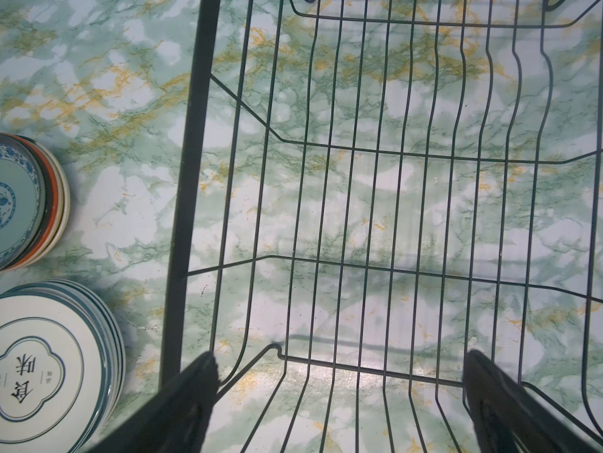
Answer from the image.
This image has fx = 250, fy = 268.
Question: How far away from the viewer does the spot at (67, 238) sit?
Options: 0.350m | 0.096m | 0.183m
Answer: 0.350m

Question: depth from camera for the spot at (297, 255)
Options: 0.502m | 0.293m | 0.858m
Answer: 0.293m

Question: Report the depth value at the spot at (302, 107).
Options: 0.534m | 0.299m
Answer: 0.299m

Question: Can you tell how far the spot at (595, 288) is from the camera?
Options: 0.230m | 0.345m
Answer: 0.230m

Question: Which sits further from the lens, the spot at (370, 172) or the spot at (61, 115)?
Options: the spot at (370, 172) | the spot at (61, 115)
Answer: the spot at (61, 115)

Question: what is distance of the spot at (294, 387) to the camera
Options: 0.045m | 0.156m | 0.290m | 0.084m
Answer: 0.290m

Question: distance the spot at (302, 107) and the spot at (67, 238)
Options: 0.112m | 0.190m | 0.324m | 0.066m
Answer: 0.324m

